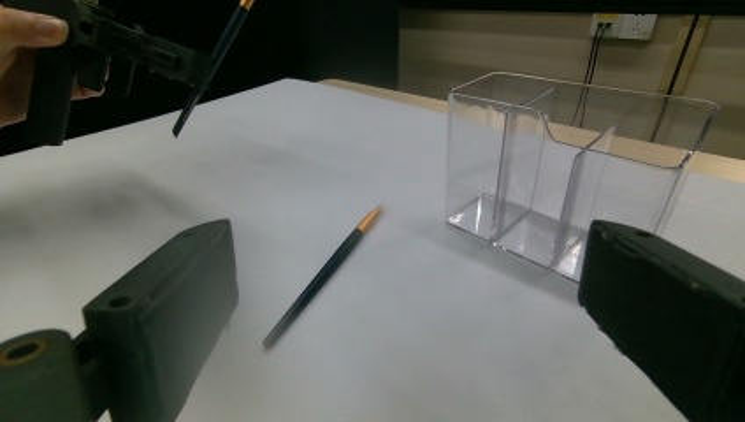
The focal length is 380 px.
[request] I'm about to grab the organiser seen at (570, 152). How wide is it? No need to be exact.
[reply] 13 cm.
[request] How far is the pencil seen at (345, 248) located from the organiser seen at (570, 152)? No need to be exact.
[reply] 15 cm.
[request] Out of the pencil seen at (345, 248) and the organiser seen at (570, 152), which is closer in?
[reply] The organiser.
